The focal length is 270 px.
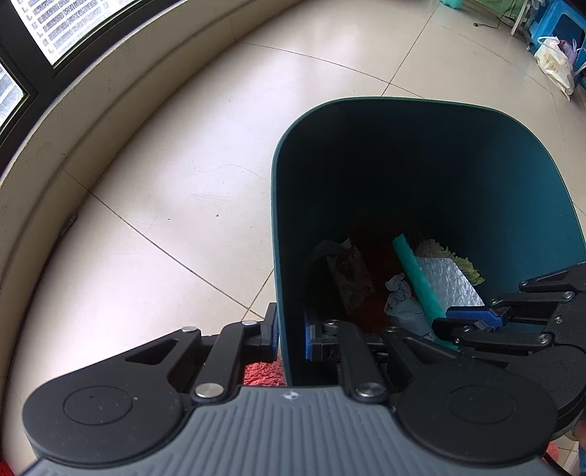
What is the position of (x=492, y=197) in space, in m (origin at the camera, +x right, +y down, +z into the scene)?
(0.211, -0.052, 0.224)

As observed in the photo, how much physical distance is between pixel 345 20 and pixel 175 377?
1.041 m

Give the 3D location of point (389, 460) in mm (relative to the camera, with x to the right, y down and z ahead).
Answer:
(20, 41, 39)

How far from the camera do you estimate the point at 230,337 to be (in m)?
0.091

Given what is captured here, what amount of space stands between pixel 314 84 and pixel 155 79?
0.380 m

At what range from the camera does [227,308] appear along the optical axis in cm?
39.3

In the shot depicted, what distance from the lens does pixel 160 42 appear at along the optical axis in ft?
1.491

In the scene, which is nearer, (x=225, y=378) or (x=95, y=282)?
(x=225, y=378)

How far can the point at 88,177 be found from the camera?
47.6 cm

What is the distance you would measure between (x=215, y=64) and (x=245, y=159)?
14.84 inches

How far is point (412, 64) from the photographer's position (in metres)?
0.582

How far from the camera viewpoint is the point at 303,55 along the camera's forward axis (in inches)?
23.47

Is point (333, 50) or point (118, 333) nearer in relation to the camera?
point (118, 333)

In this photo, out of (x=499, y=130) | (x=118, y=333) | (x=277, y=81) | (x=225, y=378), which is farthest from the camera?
(x=277, y=81)

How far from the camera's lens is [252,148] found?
19.21 inches

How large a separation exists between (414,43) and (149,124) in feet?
2.691

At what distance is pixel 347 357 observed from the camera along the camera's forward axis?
0.078m

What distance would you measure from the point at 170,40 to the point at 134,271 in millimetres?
541

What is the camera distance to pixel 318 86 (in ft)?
1.789

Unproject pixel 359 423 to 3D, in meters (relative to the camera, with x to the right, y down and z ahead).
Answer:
(0.016, 0.039, 0.051)

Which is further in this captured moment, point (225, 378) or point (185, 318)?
point (185, 318)

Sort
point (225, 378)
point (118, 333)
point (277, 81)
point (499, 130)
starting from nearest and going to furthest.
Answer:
point (225, 378) → point (499, 130) → point (118, 333) → point (277, 81)

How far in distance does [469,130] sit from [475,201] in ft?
0.311
